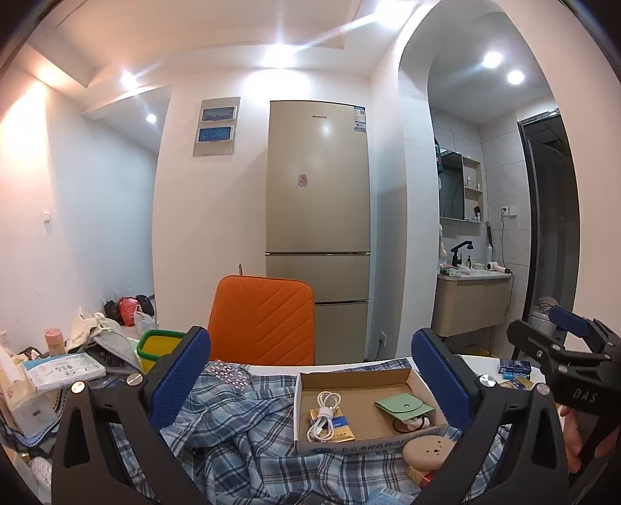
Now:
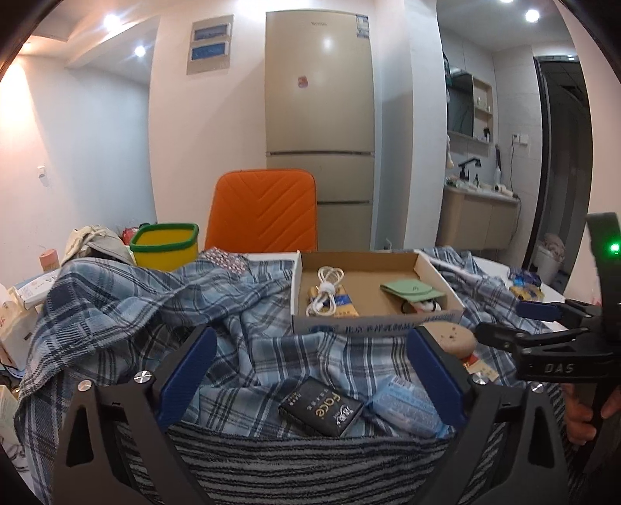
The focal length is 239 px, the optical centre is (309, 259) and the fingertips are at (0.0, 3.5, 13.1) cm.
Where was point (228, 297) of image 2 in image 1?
[235, 417]
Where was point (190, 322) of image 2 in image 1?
[205, 444]
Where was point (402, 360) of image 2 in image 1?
[392, 471]
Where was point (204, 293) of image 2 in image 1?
[214, 414]
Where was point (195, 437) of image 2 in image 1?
out of view
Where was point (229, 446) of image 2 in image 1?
out of view
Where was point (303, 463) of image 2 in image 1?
out of view
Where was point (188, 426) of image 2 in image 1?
out of view
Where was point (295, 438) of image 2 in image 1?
out of view
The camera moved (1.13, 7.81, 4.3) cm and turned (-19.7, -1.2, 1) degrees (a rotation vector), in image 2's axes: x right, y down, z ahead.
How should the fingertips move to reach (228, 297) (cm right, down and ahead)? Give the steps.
In image 1: (235, 417)
Lens distortion: too large to triangulate
Depth: about 32.2 cm
Right of the camera: about -11.5 cm
Down from the camera: about 5.4 cm
Offset = (right, down, depth) - fingertips = (-11.5, 5.4, 32.2) - (0.0, 3.5, 13.1) = (-11.5, 1.9, 19.1) cm
Between the fingers? no
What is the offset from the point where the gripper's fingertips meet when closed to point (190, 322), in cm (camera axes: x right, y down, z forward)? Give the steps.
In image 1: (205, 444)
Lens distortion: too large to triangulate
Depth: about 23.4 cm
Right of the camera: about -13.1 cm
Down from the camera: about 7.0 cm
Offset = (right, down, depth) - fingertips = (-13.1, 7.0, 23.4) - (0.0, 3.5, 13.1) = (-13.1, 3.5, 10.3) cm
Between the fingers? no
